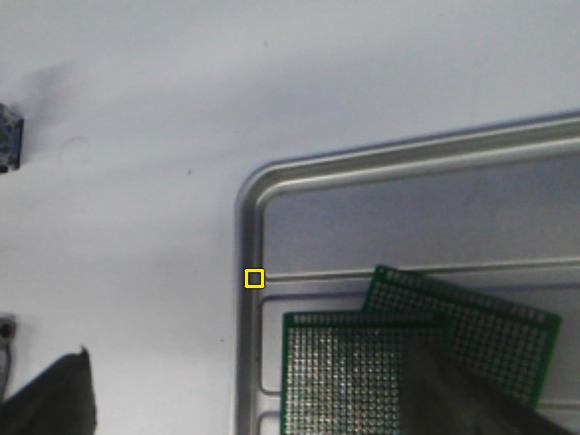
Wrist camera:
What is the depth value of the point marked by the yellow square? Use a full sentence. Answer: The z-distance from the camera to the point marked by the yellow square is 21.9 cm.
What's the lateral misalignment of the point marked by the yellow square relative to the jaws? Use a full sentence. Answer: Measured sideways from the fingers, the position of the point marked by the yellow square is 0.4 cm right.
